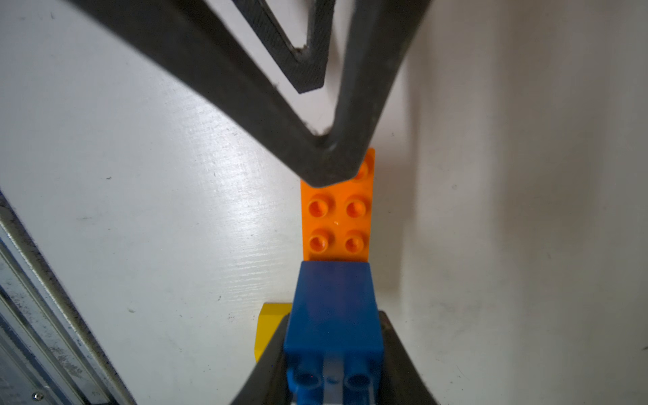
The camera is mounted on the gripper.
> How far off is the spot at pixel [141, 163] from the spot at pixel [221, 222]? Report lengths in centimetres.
~6.4 cm
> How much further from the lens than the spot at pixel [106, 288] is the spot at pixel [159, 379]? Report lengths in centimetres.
~3.6 cm
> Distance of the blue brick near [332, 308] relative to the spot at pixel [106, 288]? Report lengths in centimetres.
~22.1 cm
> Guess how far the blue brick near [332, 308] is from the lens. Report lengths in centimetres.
~8.1 cm
